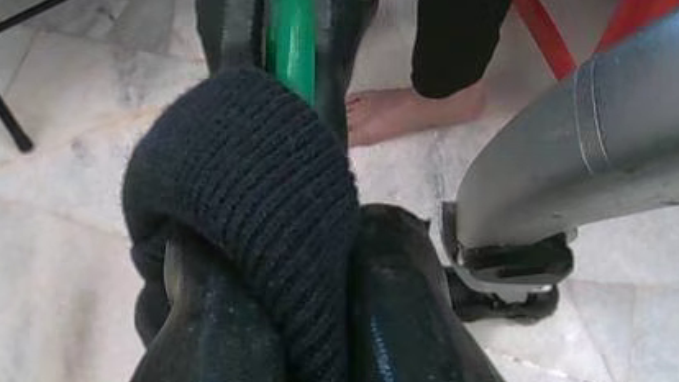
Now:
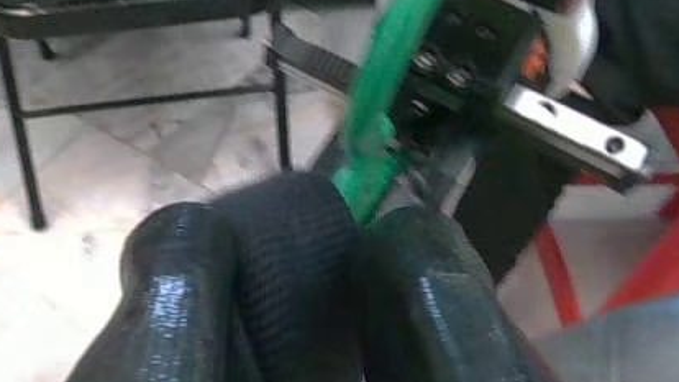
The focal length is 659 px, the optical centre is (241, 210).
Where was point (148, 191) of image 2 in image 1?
[119, 78]
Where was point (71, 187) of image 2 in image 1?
[43, 100]
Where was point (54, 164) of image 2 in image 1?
[19, 82]
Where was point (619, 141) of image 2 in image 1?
moved
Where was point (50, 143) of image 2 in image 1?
[6, 62]
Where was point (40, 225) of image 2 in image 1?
[26, 146]
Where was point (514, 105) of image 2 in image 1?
moved
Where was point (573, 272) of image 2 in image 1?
[563, 22]
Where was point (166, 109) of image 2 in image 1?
out of view
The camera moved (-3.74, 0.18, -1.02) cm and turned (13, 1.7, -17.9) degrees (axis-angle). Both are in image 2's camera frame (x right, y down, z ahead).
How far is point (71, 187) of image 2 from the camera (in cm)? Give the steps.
Match in image 1: (43, 100)
Lens distortion: small
With the camera's turn undone = (43, 100) rotated by (-13, -1.7, 17.9) degrees = (46, 190)
Parallax in x = 46 - 71 = -25 px
Pixels from centre = 46 - 241 = -195 px
Depth = (focal length · move right - pixels from centre · move ahead) / parallax = (659 · (-3.74) - (-195) · (-1.02)) / (-25) = (-2464.66 - 198.9) / (-25) = -2663.56 / (-25) = 106.5 cm
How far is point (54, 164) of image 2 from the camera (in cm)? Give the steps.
Match in image 1: (19, 82)
Lens distortion: small
With the camera's turn undone = (19, 82) rotated by (-13, -1.7, 17.9) degrees = (30, 167)
Parallax in x = 30 - 54 = -24 px
Pixels from centre = 30 - 241 = -211 px
Depth = (focal length · move right - pixels from centre · move ahead) / parallax = (659 · (-3.74) - (-211) · (-1.02)) / (-24) = (-2464.66 - 215.22) / (-24) = -2679.88 / (-24) = 111.7 cm
